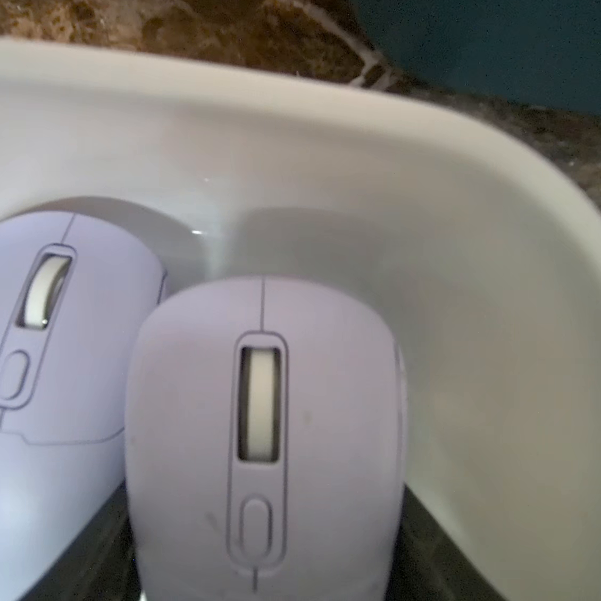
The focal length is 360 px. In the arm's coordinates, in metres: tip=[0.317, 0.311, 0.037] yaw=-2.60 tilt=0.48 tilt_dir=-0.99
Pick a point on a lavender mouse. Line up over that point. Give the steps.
Lavender mouse: at (261, 435)
Going straight down, the gripper lands at: (263, 488)
Offset right in the picture ~ 0.001 m
Offset up in the picture ~ 0.024 m
Picture right, in the arm's axes = (cos(yaw), sin(yaw)) = (cos(-2.60), sin(-2.60)) = (-0.857, -0.516)
Picture up, in the arm's axes = (-sin(yaw), cos(yaw)) = (0.516, -0.857)
Move = offset right * picture right + offset up * picture up = 0.001 * (-0.857, -0.516) + 0.024 * (0.516, -0.857) = (0.012, -0.021) m
New position = tip + move = (0.317, 0.311) + (0.012, -0.021) = (0.329, 0.290) m
Distance to move = sqrt(0.012**2 + (-0.021)**2) = 0.024 m
Lined up to begin with (within 0.02 m)? 0.024 >= 0.02, so no
